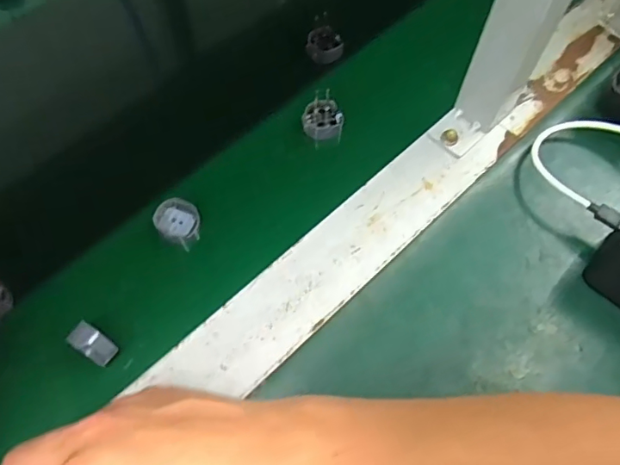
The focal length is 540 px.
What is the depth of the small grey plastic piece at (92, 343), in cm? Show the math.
Endpoints: (72, 329), (113, 358)
Actual size ≈ 2.8 cm
Apparent size = √((113 - 72)² + (358 - 329)²) = 50 px
Distance = focal length × actual size / apparent size = 540 × 2.8 / 50 = 30.2 cm
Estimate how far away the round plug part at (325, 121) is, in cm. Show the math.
Endpoints: (317, 91), (317, 148)
Actual size ≈ 4.1 cm
Apparent size = 148 - 91 = 57 px
Distance = focal length × actual size / apparent size = 540 × 4.1 / 57 = 38.8 cm
